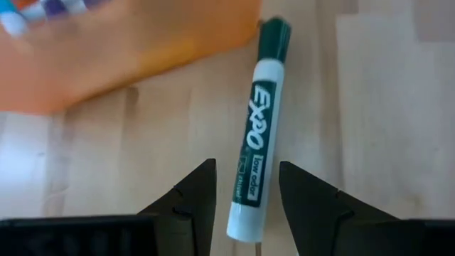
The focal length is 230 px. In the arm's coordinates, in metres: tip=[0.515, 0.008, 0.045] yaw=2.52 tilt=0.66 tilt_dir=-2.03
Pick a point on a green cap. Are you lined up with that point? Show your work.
Green cap: at (274, 41)
Where the gripper would land, going straight down: (251, 172)
Gap right in the picture ≈ 0.015 m
Gap up in the picture ≈ 0.071 m
Picture right, in the arm's axes = (cos(yaw), sin(yaw)) = (cos(2.52), sin(2.52)) = (-0.813, 0.582)
Picture up, in the arm's axes = (-sin(yaw), cos(yaw)) = (-0.582, -0.813)
Move = gap right × picture right + gap up × picture up = 0.015 × (-0.813, 0.582) + 0.071 × (-0.582, -0.813) = (-0.054, -0.049) m
Target = tip + move = (0.515, 0.008) + (-0.054, -0.049) = (0.461, -0.041) m
Distance to move = √((-0.054)² + (-0.049)²) = 0.073 m
Lined up (within 0.02 m)? 0.073 ≥ 0.02, so no
